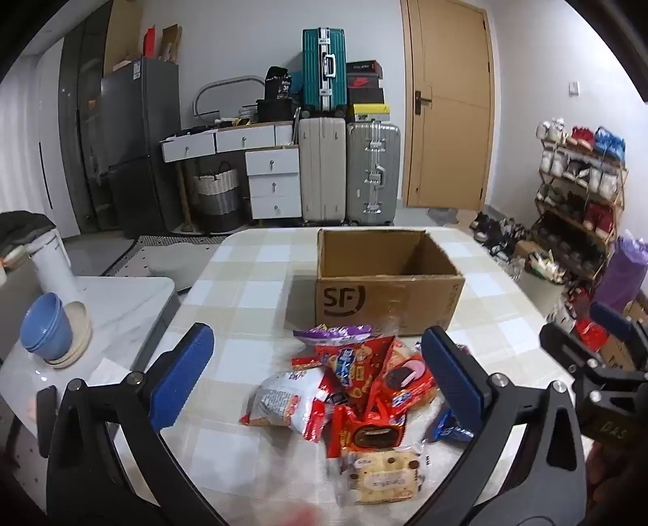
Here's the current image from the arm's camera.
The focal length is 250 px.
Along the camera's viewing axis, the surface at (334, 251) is 462mm out.
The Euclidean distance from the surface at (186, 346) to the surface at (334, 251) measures 389mm.
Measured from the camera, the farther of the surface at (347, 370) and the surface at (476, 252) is the surface at (476, 252).
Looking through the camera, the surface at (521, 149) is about 1700mm away.
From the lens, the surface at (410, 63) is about 1696mm away.
